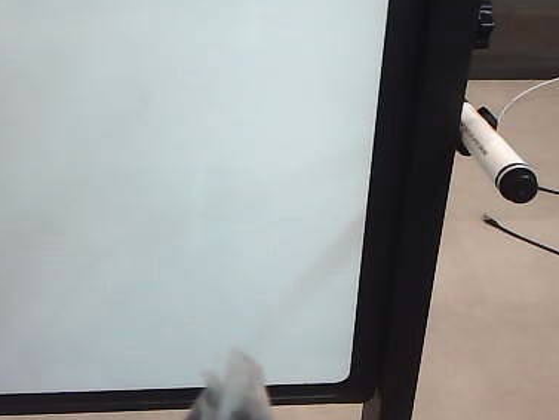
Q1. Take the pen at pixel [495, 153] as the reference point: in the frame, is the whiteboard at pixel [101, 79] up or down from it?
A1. Up.

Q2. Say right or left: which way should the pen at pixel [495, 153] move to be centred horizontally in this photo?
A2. Left.

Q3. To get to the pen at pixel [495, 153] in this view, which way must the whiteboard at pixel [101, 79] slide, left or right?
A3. Right.

